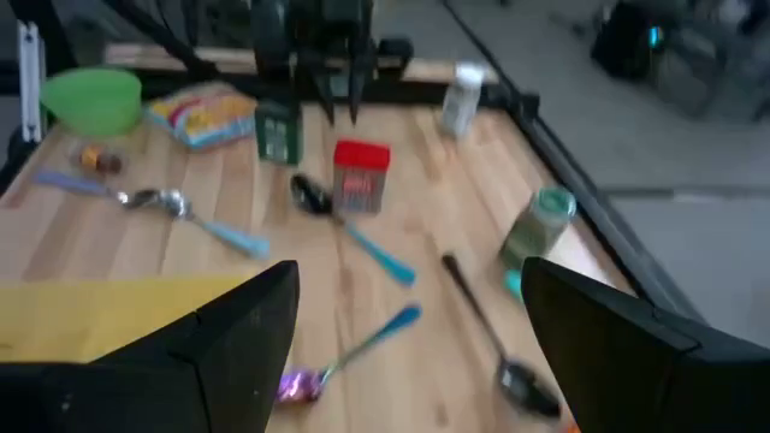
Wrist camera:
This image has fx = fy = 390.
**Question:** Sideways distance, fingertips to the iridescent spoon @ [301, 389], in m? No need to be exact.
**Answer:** left: 0.08 m

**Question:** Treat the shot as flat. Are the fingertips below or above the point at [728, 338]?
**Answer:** above

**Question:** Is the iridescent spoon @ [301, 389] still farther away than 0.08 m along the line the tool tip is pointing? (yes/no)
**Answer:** yes

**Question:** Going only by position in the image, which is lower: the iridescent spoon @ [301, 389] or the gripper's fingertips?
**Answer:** the iridescent spoon @ [301, 389]

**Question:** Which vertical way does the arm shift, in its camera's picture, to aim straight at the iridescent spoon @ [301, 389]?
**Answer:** down

